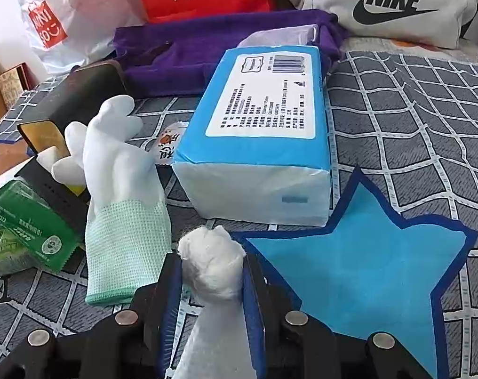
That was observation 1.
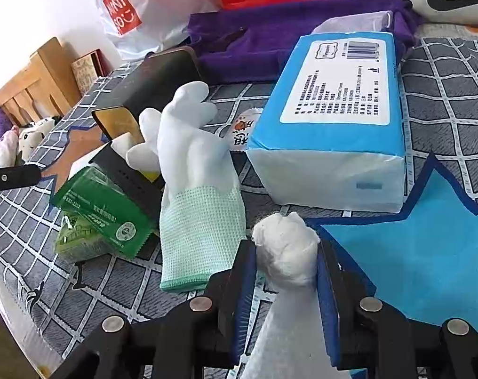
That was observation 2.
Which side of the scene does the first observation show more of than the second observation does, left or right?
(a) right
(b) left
a

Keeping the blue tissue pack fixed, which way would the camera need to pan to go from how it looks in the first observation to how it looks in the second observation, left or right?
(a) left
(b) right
a

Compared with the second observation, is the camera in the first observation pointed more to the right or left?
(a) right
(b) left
a

